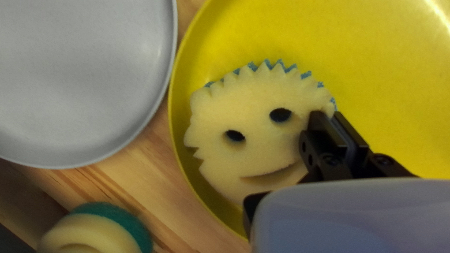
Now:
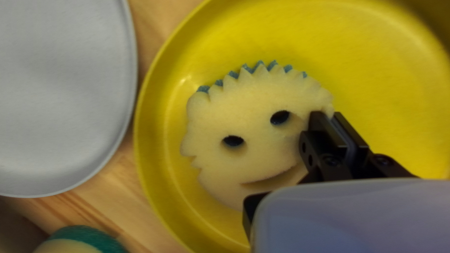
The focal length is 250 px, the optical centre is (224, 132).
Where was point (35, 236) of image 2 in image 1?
[54, 212]
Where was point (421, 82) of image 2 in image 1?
out of view
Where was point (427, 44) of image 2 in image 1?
out of view
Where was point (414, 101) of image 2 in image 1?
out of view
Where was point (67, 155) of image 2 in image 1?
[94, 127]
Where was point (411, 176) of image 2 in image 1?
on the gripper
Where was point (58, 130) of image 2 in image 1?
[87, 101]
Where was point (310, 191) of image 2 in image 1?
on the gripper
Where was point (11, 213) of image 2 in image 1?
[30, 188]
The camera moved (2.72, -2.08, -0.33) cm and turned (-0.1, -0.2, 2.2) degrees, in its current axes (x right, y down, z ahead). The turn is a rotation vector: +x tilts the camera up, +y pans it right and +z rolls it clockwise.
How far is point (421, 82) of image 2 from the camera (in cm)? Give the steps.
Same point in image 1: out of view, so can't triangulate
Depth by eye ≈ 16.9 cm
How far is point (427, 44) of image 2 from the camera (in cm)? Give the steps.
Same point in image 1: out of view, so can't triangulate
Depth by eye ≈ 16.1 cm
